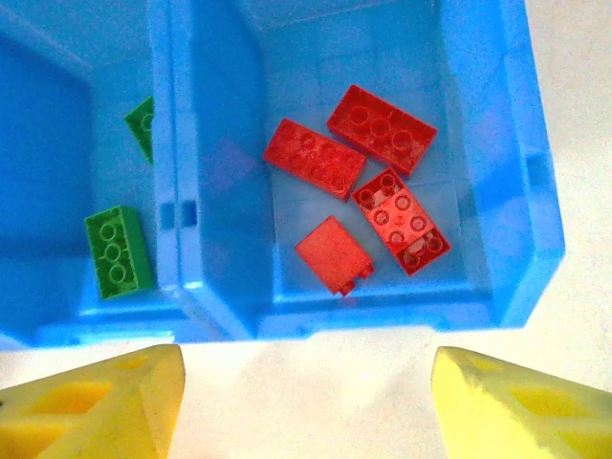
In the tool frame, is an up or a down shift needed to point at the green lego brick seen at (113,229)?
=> To aim directly at the green lego brick seen at (113,229), the end effector must shift, in its own frame, down.
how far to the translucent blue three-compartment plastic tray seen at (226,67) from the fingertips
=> roughly 18.0 centimetres
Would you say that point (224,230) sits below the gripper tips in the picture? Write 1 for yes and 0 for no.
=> 0.
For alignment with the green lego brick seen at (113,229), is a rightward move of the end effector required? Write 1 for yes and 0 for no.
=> 0
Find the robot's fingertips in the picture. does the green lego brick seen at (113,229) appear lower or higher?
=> The green lego brick seen at (113,229) is higher in the picture.
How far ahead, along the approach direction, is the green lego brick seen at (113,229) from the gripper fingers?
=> Looks like 18.0 centimetres.
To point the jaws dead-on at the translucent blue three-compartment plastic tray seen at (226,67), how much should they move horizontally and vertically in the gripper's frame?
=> Move 4.8 centimetres to the left and 5.9 centimetres up.
